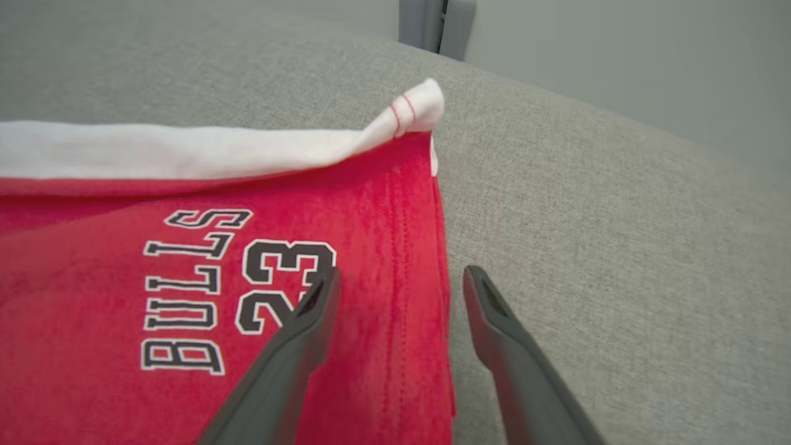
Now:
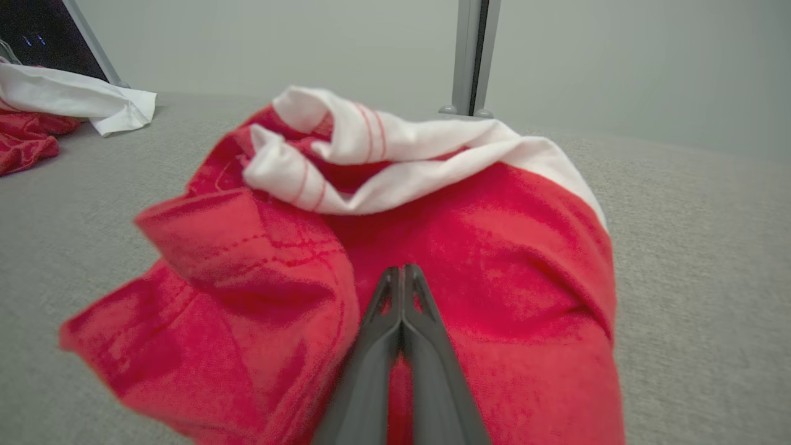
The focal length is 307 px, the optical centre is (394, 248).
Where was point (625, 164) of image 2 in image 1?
[646, 256]
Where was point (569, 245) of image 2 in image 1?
moved
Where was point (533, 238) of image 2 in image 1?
moved
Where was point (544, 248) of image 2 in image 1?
moved
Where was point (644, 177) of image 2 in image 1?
[667, 297]
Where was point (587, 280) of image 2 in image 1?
moved
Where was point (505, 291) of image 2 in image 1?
moved
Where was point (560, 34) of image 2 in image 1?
out of view
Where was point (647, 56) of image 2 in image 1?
out of view
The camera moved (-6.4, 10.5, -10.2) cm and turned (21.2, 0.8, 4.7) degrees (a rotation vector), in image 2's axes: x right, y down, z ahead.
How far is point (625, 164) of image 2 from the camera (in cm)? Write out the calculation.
In image 1: (646, 256)
Lens distortion: small
Without the rotation = (646, 256) rotated by (-21.2, -0.8, -4.7) degrees = (661, 353)
Parallax in y = 353 − 164 = 189 px
Pixels from centre = 353 − 248 = 105 px
Depth = (focal length × move down − pixels from centre × move ahead) ÷ parallax = (307 × 10.5 − 105 × (-10.2)) ÷ 189 = (3223.5 − (-1071)) ÷ 189 = 4294.5 ÷ 189 = 22.7 cm
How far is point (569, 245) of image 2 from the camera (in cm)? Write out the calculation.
In image 1: it moved, so can't triangulate
Estimated depth ≈ 10.2 cm
